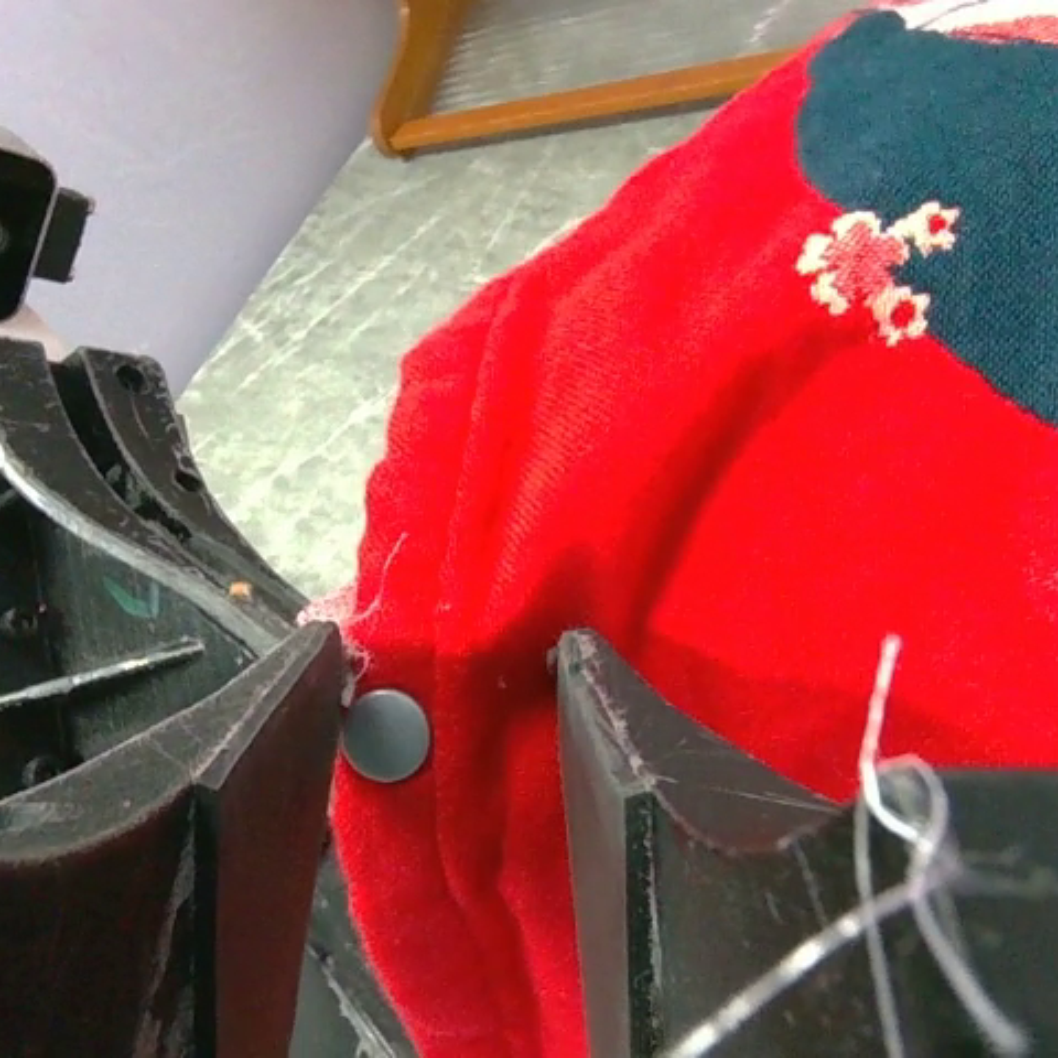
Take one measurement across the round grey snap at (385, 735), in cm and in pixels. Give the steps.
Real span: about 1.5 cm
Endpoints: (385, 691), (385, 781)
Apparent span = 781 - 691 = 90 px
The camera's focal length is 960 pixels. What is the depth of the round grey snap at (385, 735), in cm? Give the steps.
Distance from the camera = focal length * real span / apparent span = 960 * 1.5 / 90 = 16.0 cm
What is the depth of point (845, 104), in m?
0.169
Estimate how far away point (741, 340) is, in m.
0.152
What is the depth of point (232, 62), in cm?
66.4
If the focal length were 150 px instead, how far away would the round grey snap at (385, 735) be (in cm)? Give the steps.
Distance from the camera = focal length * real span / apparent span = 150 * 1.5 / 90 = 2.5 cm
